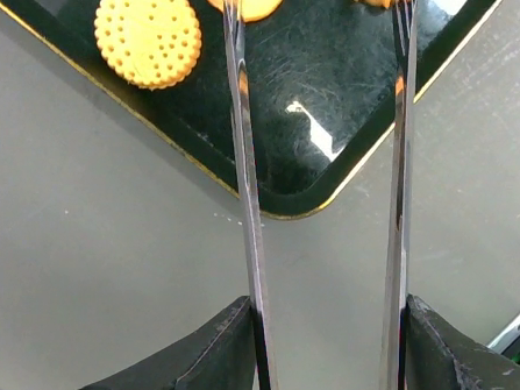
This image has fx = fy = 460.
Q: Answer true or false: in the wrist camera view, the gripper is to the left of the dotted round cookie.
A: False
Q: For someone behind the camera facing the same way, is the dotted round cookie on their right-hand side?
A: No
